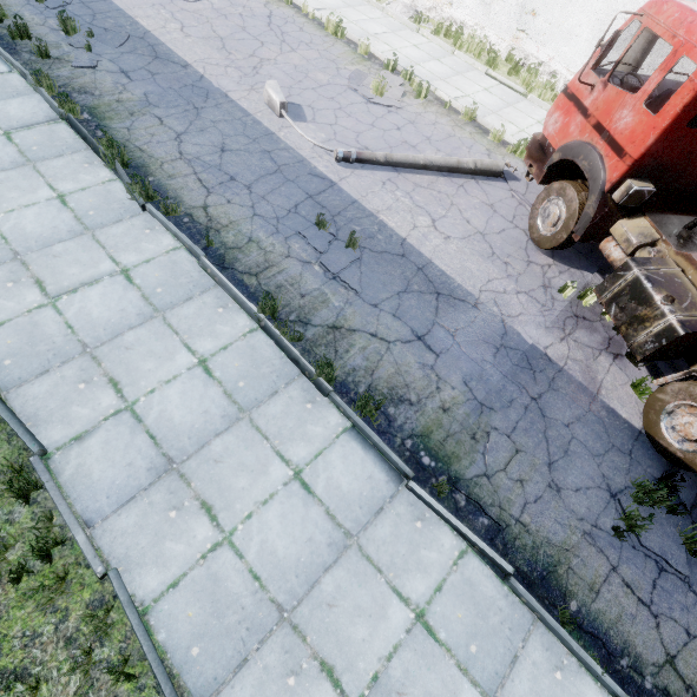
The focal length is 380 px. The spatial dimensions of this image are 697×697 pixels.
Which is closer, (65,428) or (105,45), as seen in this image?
(65,428)

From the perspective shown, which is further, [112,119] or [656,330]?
[112,119]

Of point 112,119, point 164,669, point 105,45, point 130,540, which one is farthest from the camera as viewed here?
point 105,45

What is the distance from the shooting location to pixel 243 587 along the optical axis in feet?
12.7

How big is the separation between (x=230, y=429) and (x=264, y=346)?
131 cm

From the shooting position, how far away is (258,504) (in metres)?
4.33

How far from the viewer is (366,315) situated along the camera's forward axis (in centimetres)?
612

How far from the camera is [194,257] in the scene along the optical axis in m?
6.04

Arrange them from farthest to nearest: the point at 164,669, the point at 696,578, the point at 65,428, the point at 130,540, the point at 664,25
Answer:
the point at 664,25, the point at 696,578, the point at 65,428, the point at 130,540, the point at 164,669

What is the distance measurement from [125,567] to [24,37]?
37.4 ft

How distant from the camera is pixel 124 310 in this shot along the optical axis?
208 inches

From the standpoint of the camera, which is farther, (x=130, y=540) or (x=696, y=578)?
(x=696, y=578)

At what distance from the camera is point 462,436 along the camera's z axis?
5.32 meters

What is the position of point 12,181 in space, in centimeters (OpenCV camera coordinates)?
(-555, -276, 611)

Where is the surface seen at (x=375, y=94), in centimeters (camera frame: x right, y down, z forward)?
(71, -676, 1009)

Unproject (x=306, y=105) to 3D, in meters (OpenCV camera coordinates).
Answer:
(-1.05, -5.94, 9.22)

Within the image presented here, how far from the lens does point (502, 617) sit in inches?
167

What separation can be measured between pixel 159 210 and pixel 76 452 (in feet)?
13.2

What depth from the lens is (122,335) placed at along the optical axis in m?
5.08

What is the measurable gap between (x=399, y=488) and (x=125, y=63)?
35.8 ft

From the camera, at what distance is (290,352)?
5339mm

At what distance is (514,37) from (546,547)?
51.7 feet

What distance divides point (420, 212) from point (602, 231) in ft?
10.7
